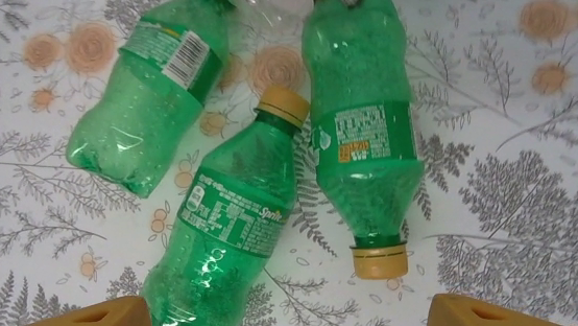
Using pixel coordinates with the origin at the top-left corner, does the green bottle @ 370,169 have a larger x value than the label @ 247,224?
yes

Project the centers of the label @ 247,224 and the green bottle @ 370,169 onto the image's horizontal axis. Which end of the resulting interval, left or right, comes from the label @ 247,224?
left

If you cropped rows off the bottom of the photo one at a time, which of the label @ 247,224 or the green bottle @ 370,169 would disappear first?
the label

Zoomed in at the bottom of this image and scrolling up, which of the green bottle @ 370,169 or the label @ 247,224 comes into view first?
the label

